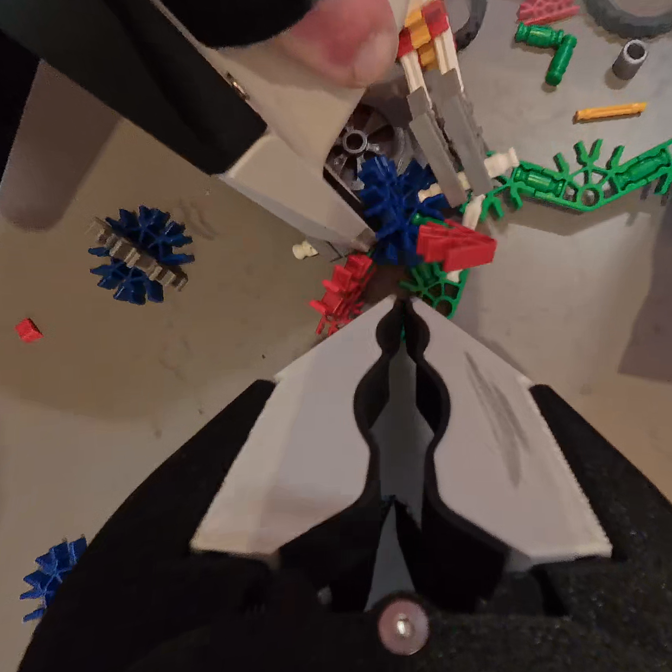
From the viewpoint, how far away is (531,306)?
0.155 metres

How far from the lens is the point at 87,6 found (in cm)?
6.6

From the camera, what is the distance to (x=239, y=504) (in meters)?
0.073

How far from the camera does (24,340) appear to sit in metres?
0.197

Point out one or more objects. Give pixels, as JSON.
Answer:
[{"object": "toy model", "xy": [410, 221]}]

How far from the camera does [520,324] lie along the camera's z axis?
155 millimetres

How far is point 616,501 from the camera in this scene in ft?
0.208

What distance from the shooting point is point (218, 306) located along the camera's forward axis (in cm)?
18.3

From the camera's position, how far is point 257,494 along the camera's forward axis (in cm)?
7.4
